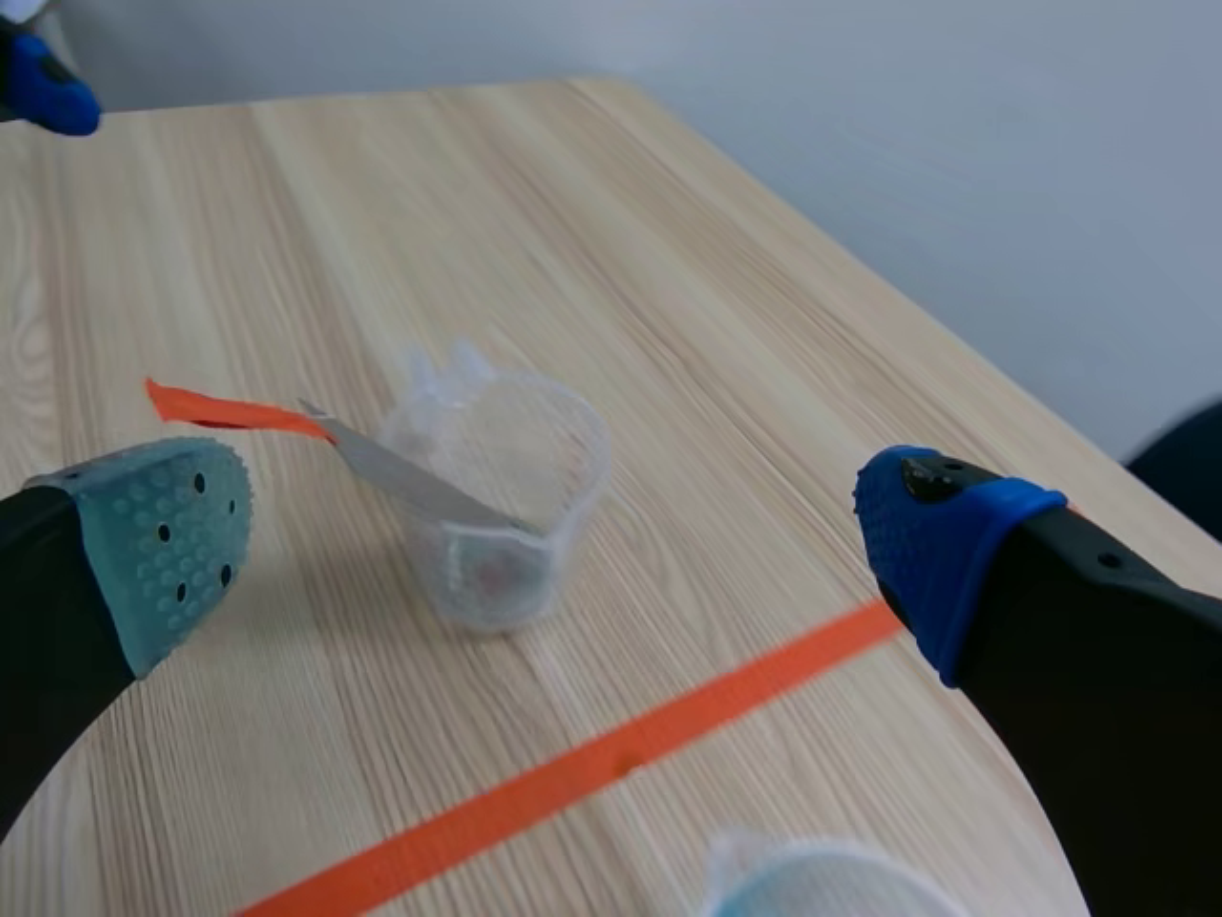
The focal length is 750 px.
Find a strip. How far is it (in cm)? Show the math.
Location: (430, 849)
Edge pixels: (563, 753), (585, 795)
Span in the image = sqrt((585 - 563)^2 + (795 - 753)^2) = 47 px
Physical span: about 1.8 cm
Depth = focal length * physical span / span in the image = 750 * 1.8 / 47 = 28.7 cm
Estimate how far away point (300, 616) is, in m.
0.33
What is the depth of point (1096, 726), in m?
0.07
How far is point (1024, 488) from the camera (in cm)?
8.6
